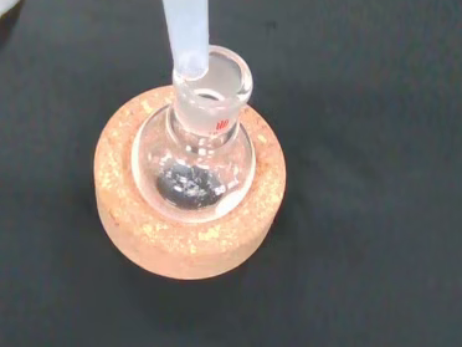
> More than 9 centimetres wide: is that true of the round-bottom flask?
nope
